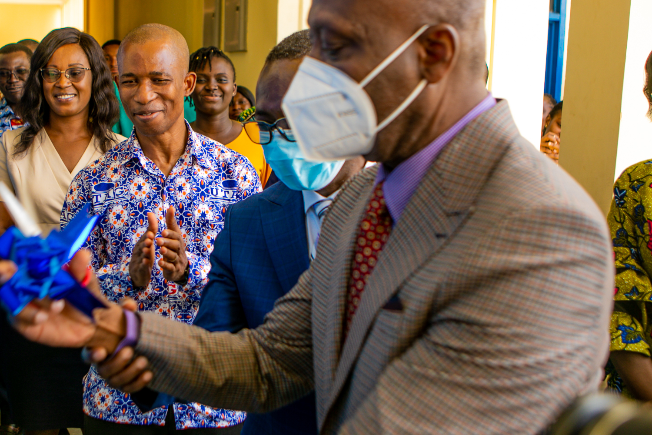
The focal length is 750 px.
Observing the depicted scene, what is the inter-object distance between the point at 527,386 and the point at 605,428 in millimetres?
128

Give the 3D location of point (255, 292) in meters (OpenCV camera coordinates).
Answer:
(-0.17, 0.18, 1.77)

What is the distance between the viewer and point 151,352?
1310mm

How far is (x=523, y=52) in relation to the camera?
4308 millimetres

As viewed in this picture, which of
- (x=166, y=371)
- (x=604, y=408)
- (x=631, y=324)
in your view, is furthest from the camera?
(x=631, y=324)

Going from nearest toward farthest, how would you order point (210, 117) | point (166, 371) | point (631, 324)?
point (166, 371), point (631, 324), point (210, 117)

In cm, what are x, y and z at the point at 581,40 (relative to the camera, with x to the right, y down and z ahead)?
(95, -66, 293)

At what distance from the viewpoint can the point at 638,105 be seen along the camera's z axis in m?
2.80

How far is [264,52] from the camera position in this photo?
5.93 m

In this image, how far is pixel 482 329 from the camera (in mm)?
990

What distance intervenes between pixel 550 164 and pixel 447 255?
0.70ft

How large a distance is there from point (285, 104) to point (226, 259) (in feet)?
2.14

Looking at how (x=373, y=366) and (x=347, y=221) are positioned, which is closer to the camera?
(x=373, y=366)

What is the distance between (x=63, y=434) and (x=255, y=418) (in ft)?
8.32

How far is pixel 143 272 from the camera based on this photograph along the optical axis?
2.01m

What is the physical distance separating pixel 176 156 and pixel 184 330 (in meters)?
1.12

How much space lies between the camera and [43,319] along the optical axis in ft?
3.75

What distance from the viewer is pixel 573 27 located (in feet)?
9.72

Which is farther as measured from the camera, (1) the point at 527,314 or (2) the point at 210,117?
(2) the point at 210,117

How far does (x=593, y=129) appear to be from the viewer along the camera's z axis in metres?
2.91

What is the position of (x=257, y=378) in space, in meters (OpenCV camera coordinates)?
(-0.13, 0.30, 1.42)

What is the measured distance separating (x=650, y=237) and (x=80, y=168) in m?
2.06

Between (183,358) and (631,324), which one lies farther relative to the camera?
(631,324)
